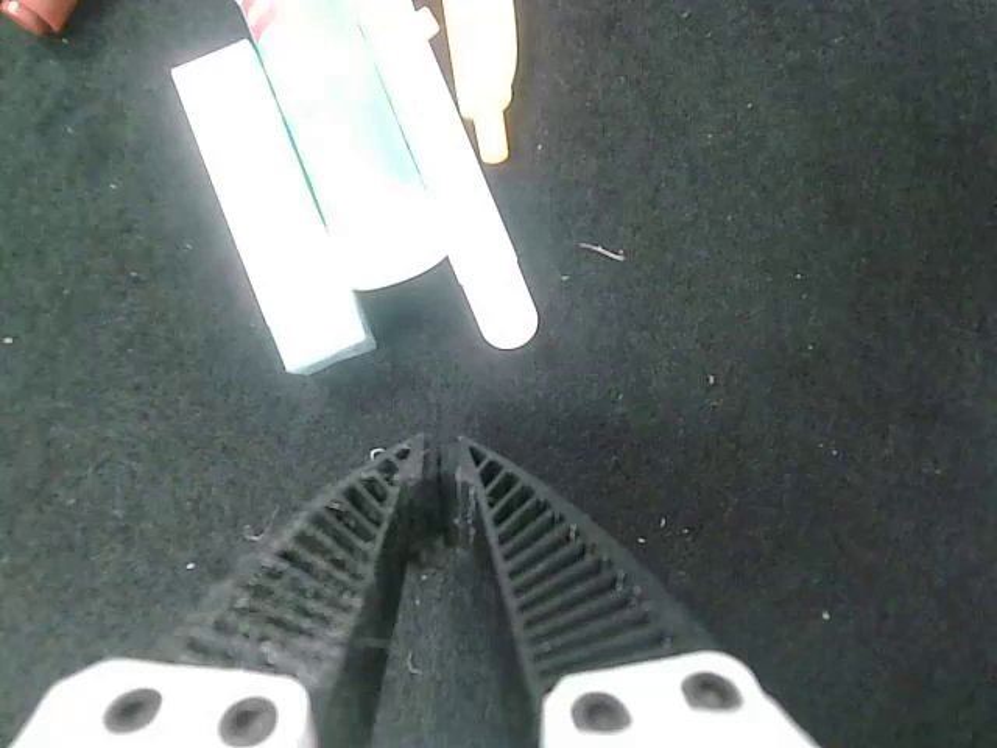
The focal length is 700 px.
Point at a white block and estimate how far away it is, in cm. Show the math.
Position in the image: (265, 220)
Edges: (205, 55), (332, 361)
Span in the image = sqrt((332 - 205)^2 + (361 - 55)^2) = 331 px
Physical span ≈ 7.2 cm
Distance from the camera = focal length * physical span / span in the image = 700 * 7.2 / 331 = 15.2 cm
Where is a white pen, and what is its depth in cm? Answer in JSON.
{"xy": [460, 234], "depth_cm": 14.8}
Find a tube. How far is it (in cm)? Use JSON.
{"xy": [335, 156], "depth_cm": 15.1}
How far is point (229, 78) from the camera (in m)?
0.153
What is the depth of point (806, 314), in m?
0.163
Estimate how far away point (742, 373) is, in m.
0.161
